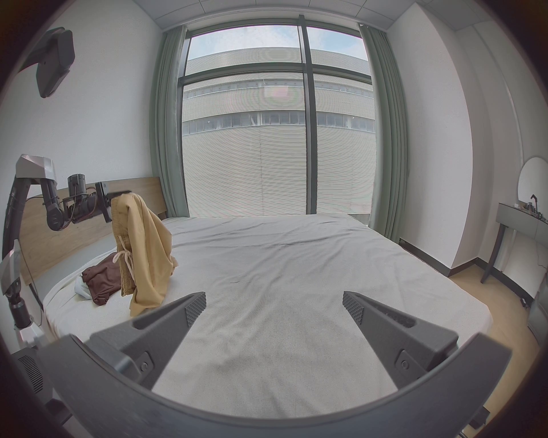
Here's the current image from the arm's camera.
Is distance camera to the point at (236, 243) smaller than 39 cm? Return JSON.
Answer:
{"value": false}
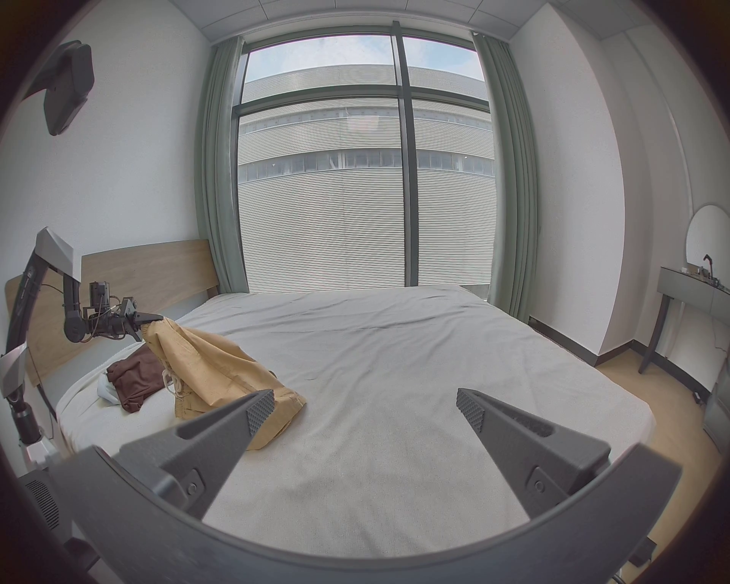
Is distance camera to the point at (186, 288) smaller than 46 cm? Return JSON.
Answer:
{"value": false}
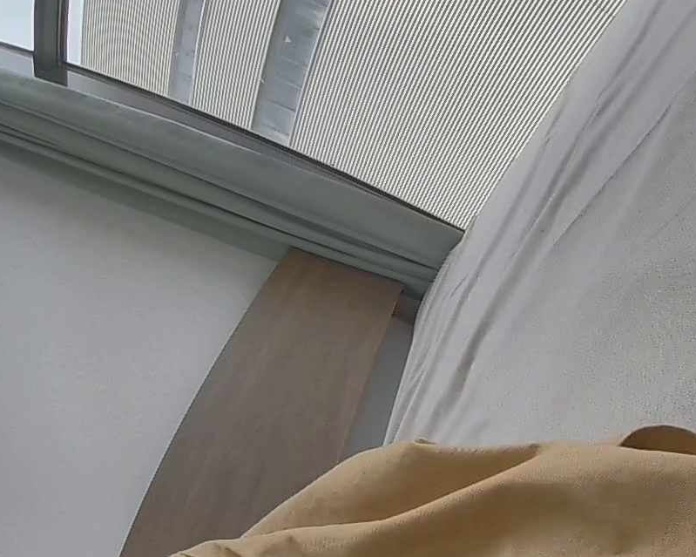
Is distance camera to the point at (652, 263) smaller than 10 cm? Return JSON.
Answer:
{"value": false}
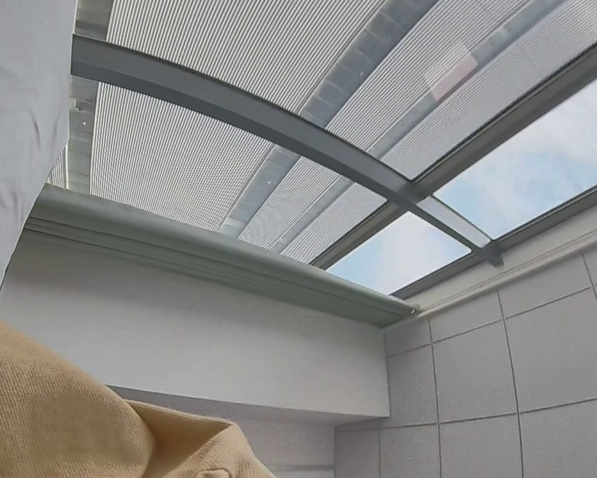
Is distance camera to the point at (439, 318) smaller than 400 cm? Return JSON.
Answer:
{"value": true}
